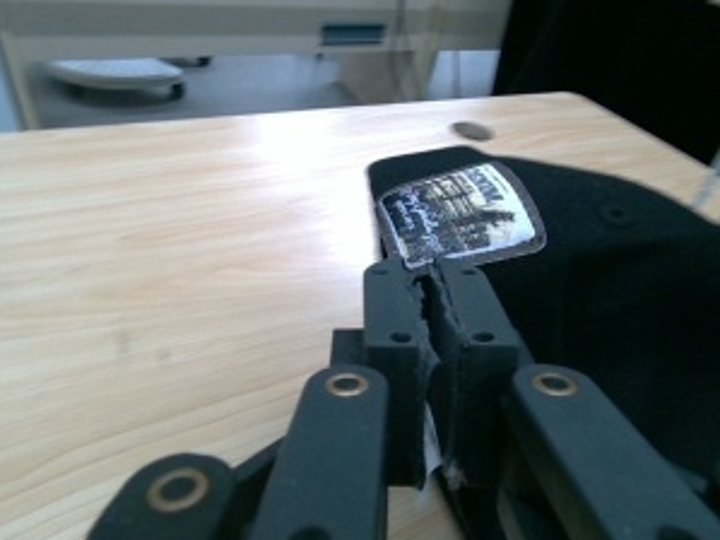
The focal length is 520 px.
- the point at <249, 34> distance from viewpoint: 140.9cm.
- deeper of the black cap at pixel <629, 283> and the point at <66, 239>: The point at <66, 239>.
- camera depth of the shiny rectangular sticker at pixel <458, 218>: 13.9cm.
- lens-to-point at <340, 263> distance: 38.3cm.
